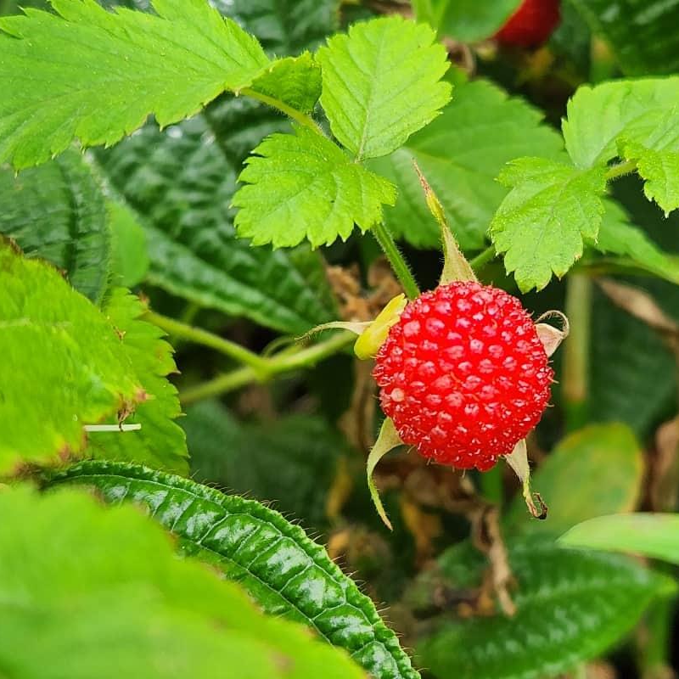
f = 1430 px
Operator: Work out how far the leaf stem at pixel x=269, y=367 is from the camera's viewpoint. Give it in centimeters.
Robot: ~17.4 centimeters.
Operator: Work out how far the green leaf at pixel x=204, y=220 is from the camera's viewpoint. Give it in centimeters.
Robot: ~17.7 centimeters.
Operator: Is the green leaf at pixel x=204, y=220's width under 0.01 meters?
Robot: No.
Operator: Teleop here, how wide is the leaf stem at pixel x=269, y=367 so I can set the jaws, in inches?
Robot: ~0.1 inches.
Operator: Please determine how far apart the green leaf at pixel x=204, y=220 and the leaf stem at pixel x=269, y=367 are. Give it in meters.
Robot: ~0.020 meters.
